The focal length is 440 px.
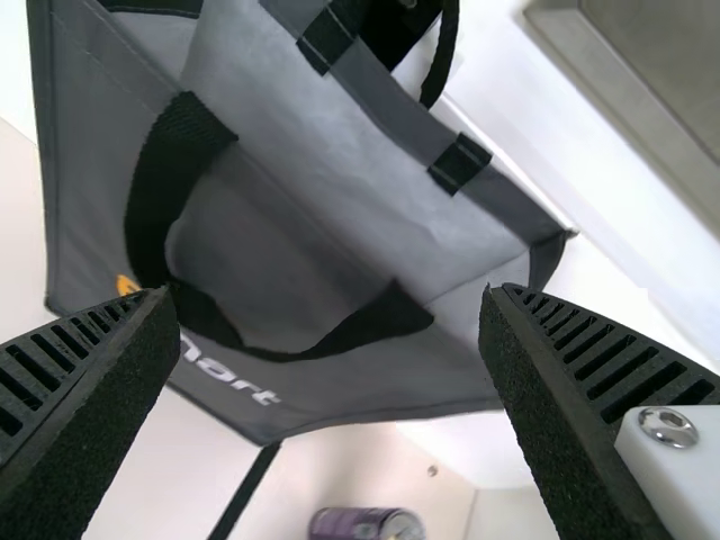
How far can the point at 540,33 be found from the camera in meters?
0.38

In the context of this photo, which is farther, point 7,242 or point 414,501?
point 414,501

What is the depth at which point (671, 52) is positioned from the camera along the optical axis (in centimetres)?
34.1

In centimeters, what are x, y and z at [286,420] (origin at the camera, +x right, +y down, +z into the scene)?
(-6.6, 13.4, 39.1)

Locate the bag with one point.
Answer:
(282,225)

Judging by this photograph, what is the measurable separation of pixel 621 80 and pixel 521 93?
8.2cm

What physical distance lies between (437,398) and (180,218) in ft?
0.57

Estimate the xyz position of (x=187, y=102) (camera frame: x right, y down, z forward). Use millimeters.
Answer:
(-69, -66, 175)

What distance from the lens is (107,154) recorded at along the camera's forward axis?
0.780ft

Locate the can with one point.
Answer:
[362,523]

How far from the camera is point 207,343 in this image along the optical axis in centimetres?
30.4

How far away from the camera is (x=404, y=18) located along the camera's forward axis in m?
0.26

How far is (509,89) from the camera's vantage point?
41.6cm

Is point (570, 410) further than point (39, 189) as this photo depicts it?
No

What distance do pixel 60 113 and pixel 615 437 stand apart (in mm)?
282

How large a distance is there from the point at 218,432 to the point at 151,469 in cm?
7.7

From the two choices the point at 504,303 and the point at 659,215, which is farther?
the point at 659,215

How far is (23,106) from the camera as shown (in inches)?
19.03

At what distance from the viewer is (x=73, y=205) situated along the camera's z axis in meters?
0.29
